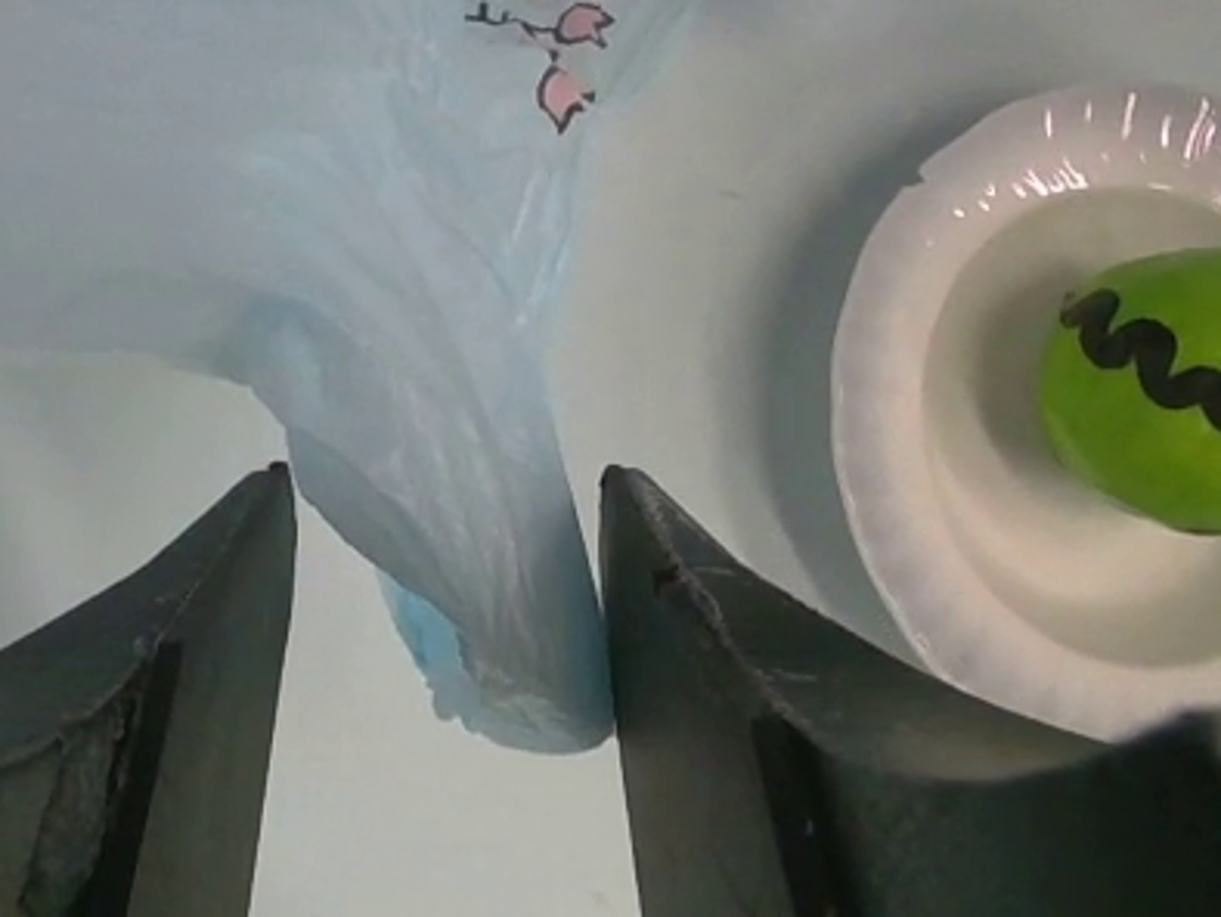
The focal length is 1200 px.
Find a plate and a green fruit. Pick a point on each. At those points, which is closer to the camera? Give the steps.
Plate: at (1089, 618), depth ≈ 36.2 cm
Green fruit: at (1207, 379), depth ≈ 30.8 cm
Depths: 30.8 < 36.2
Answer: green fruit
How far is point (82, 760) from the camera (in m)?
0.068
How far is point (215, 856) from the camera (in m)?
0.102
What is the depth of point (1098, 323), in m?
0.328
